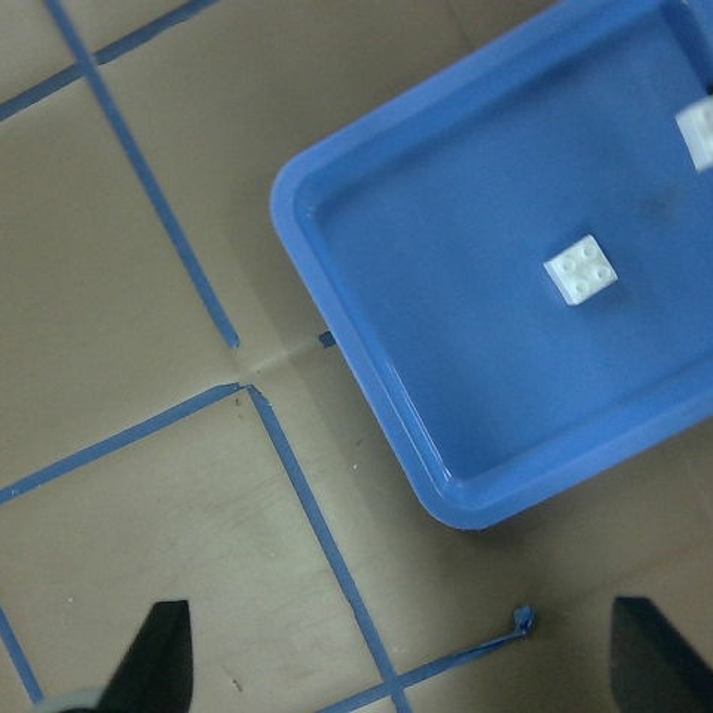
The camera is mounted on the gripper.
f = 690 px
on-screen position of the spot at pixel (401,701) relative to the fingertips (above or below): Below.
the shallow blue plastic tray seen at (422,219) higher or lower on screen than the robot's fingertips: Higher.
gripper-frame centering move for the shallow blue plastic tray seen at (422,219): Right by 4 centimetres, up by 12 centimetres.
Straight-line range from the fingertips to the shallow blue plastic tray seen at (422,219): 35 centimetres.
